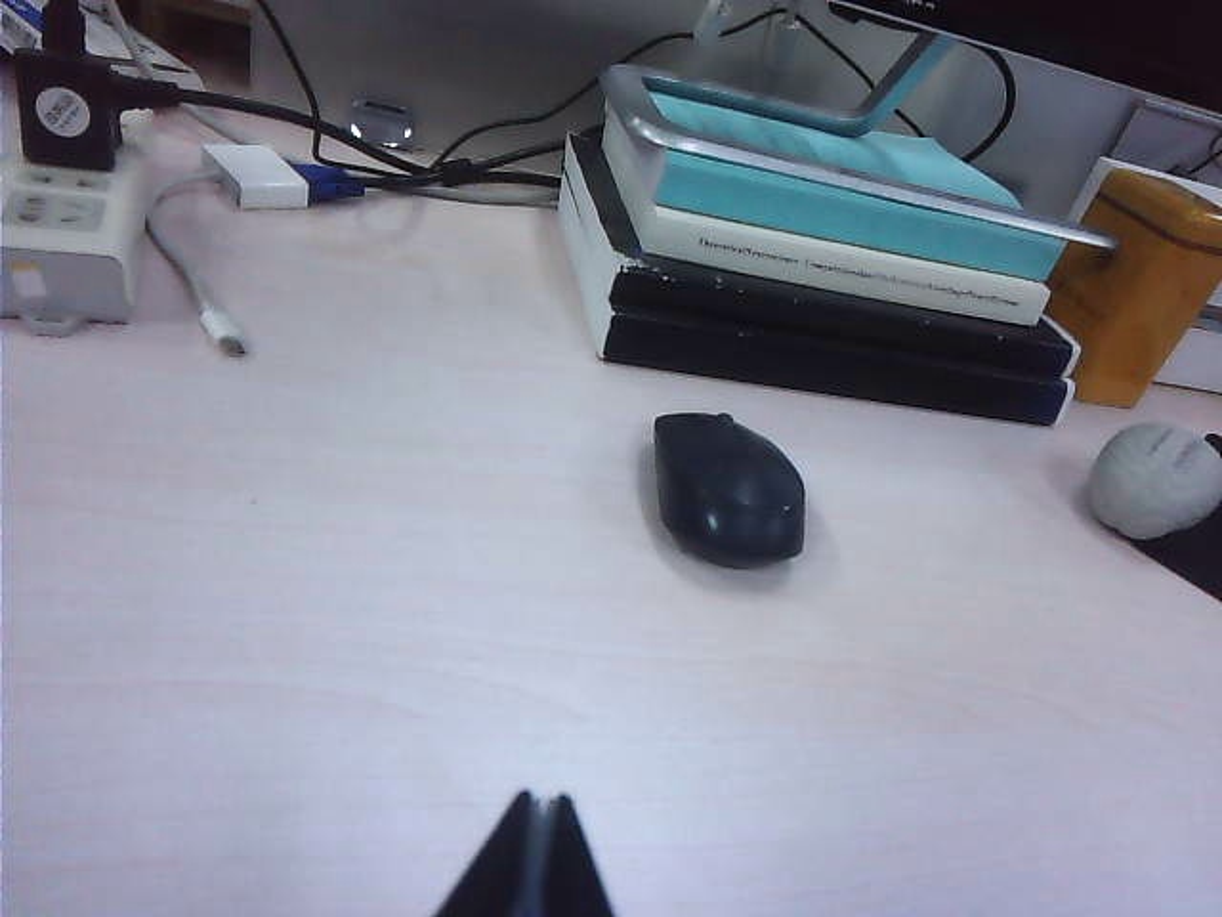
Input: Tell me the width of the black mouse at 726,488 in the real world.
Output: It measures about 60 millimeters.
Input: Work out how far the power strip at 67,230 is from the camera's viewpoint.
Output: Roughly 354 millimeters from the viewpoint.
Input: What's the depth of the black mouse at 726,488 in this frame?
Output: It's about 337 millimeters away.
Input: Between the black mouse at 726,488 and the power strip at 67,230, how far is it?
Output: My estimate is 287 millimeters.
